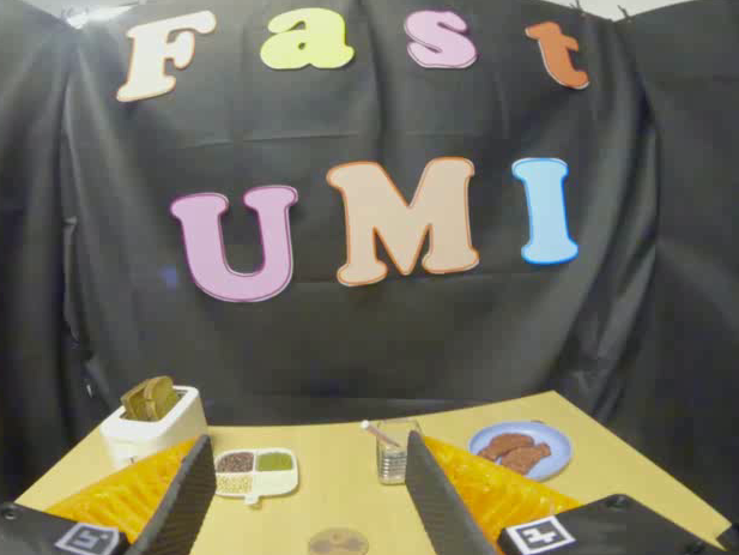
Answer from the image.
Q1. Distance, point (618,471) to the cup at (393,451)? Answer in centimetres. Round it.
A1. 43cm

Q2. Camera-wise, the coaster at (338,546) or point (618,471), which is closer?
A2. The coaster at (338,546)

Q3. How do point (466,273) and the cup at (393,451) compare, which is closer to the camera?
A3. The cup at (393,451)

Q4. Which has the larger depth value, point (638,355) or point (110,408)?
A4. Point (638,355)

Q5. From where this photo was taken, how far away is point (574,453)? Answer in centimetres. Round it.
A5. 59cm

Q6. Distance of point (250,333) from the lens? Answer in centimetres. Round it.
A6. 86cm

